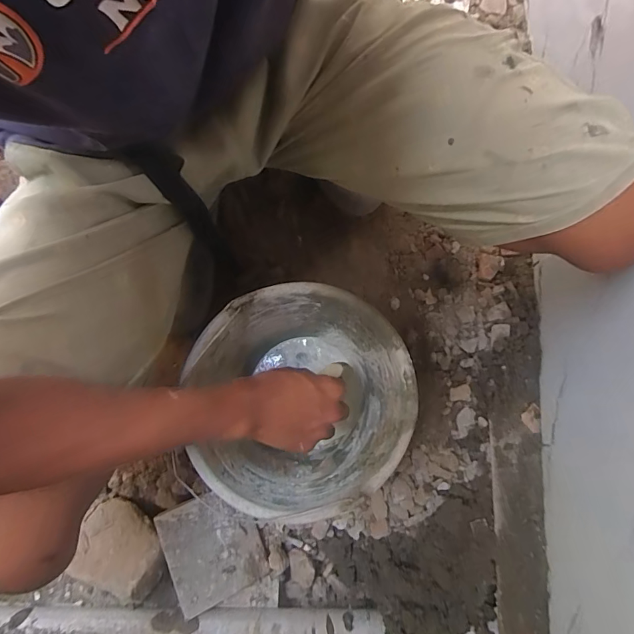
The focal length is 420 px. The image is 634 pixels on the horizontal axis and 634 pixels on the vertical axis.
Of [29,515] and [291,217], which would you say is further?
[291,217]

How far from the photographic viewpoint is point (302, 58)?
15.16 inches

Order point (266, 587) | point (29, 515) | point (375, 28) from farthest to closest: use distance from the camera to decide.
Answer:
1. point (266, 587)
2. point (375, 28)
3. point (29, 515)

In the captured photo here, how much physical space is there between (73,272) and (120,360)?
8.6 cm

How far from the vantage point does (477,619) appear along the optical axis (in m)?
0.54

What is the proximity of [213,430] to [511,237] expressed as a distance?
0.31 meters

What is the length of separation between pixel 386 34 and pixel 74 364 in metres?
0.39

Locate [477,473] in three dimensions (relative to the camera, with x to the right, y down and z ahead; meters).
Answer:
(0.218, 0.212, 0.570)

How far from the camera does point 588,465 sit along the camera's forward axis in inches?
18.07

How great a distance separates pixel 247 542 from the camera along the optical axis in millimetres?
588

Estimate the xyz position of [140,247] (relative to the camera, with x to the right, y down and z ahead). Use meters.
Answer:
(-0.164, -0.064, 0.391)

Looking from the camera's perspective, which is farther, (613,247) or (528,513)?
(528,513)

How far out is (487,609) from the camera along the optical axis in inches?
21.45

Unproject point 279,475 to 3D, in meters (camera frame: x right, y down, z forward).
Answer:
(-0.046, 0.197, 0.524)

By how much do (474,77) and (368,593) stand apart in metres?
0.68

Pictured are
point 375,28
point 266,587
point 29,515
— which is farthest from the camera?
point 266,587

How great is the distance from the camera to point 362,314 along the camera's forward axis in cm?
48.1

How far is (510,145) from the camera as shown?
338 millimetres

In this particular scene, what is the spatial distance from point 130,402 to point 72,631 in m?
0.42

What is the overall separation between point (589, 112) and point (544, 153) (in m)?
0.05

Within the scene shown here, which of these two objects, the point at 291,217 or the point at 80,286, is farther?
the point at 291,217

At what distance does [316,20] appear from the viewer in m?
0.38

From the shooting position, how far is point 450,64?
0.35m
